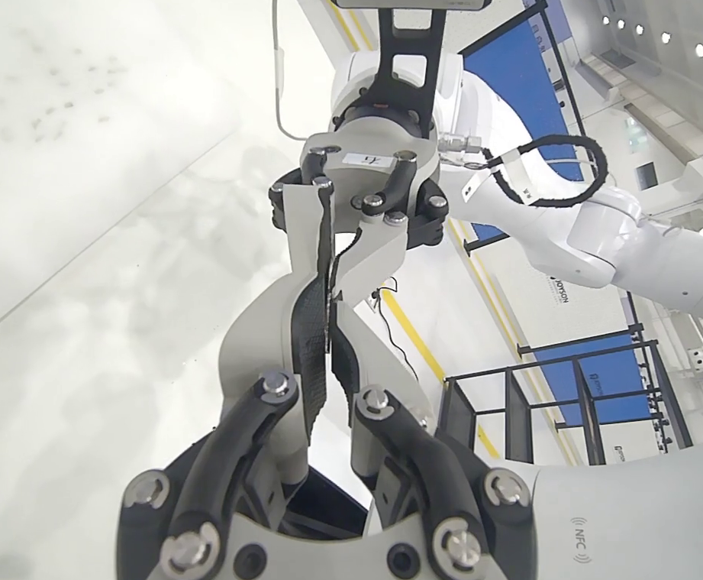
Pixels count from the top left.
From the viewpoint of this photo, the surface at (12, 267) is 7.5in away.
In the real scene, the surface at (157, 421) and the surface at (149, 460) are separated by 1.0in, point to point.
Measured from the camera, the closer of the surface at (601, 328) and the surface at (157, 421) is the surface at (157, 421).
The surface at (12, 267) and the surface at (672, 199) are 269.2in apart.
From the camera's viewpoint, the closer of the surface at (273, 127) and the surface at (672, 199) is the surface at (273, 127).
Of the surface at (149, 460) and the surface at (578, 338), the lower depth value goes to the surface at (149, 460).
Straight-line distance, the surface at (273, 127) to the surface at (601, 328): 189.4in.
